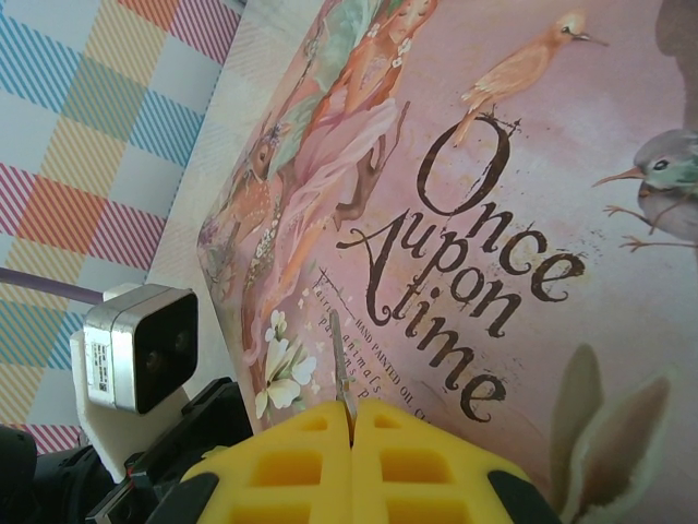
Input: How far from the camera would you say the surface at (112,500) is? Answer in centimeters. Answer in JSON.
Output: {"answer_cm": 15.9}
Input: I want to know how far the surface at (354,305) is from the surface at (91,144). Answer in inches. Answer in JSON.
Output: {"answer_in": 24.4}
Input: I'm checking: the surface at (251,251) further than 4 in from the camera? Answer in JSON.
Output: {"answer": true}
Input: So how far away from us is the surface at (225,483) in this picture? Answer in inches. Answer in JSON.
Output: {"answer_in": 2.4}
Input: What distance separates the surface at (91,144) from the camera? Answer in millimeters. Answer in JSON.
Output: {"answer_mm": 607}
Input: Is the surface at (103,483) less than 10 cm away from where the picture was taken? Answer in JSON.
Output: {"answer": false}
